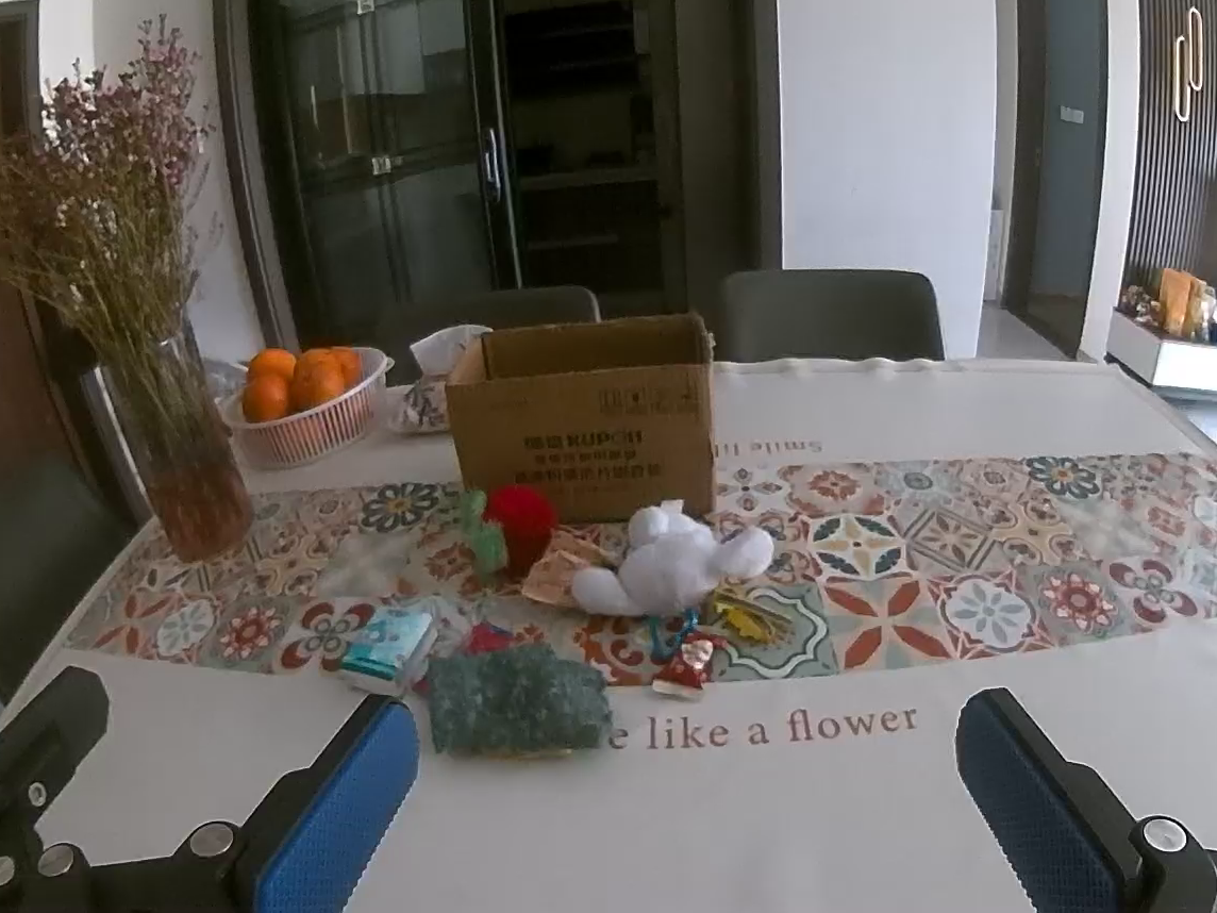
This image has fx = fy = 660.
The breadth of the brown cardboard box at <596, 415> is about 22.9 cm.
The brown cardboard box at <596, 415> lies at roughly 54.9 cm from the camera.
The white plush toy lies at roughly 48.0 cm from the camera.
